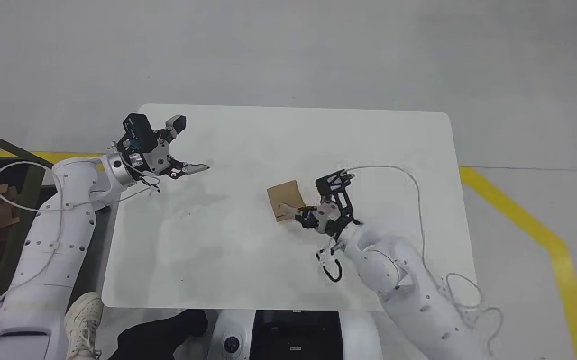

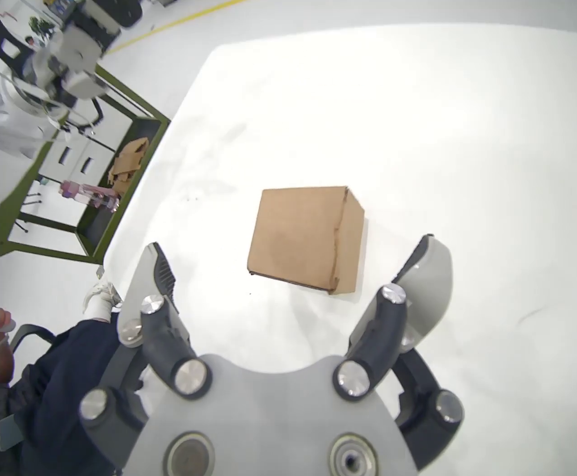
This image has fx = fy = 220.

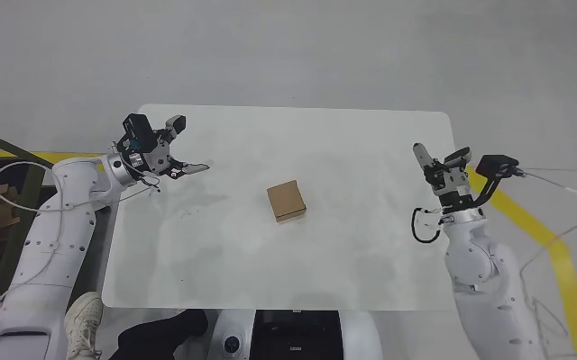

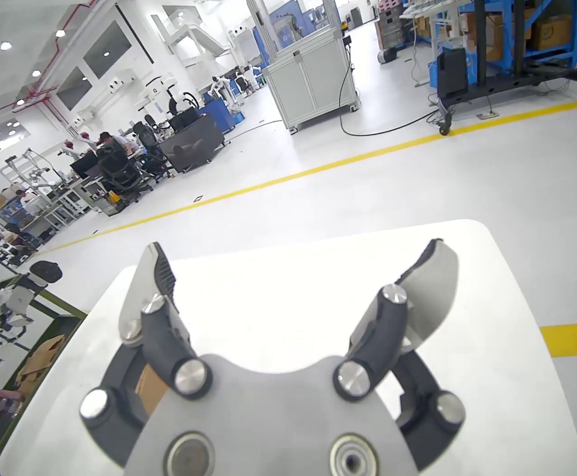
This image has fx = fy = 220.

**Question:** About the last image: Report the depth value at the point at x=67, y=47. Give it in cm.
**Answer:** 387.4 centimetres

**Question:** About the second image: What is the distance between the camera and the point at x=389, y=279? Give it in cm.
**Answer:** 21.7 centimetres

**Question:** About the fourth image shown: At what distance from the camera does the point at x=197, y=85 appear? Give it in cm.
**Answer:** 463.3 centimetres

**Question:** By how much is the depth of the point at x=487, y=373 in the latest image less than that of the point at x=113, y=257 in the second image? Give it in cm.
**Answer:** 23.9 centimetres

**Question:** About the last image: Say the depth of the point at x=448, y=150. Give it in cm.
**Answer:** 140.1 centimetres

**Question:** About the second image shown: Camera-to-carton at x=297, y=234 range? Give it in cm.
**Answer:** 18.4 centimetres

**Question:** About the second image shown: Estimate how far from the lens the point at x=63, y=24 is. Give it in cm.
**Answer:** 17.6 centimetres

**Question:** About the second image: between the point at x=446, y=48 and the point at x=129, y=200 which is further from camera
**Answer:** the point at x=129, y=200

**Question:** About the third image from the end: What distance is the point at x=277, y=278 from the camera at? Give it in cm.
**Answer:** 18.4 centimetres

